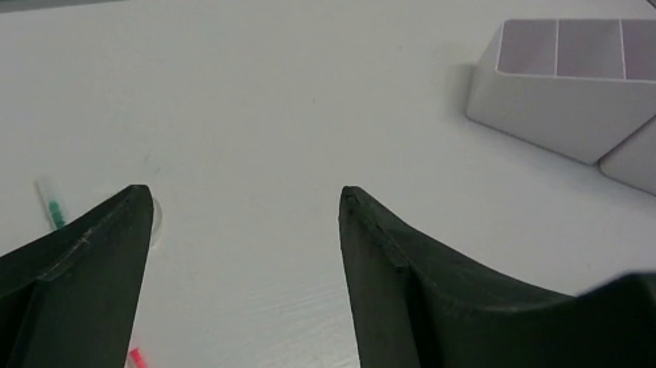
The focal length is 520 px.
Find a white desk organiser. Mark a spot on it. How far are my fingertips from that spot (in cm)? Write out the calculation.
Where the fingertips would meet: pixel (243, 195), depth ≈ 14.9 cm
White desk organiser: pixel (569, 86), depth ≈ 47.0 cm
Forward = object depth - fingertip depth = 47.0 - 14.9 = 32.1 cm
Right of the fingertips ≈ 28.7 cm
Down from the fingertips ≈ -6.4 cm
Total distance = √(forward² + right² + down²) = √(32.1² + 28.7² + (-6.4)²) = 43.5 cm
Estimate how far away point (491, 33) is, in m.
0.640
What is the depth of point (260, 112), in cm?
51.0
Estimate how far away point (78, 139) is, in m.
0.462
